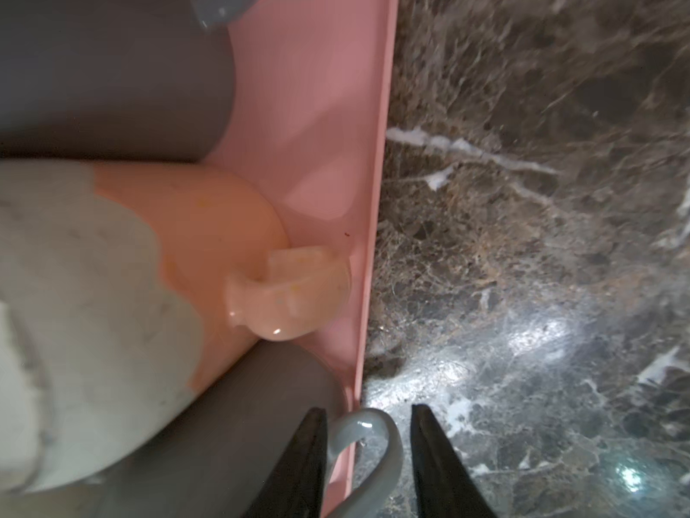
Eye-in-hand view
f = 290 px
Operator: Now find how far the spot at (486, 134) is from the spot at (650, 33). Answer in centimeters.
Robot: 5.9 centimeters
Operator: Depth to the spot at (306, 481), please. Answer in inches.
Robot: 2.9 inches
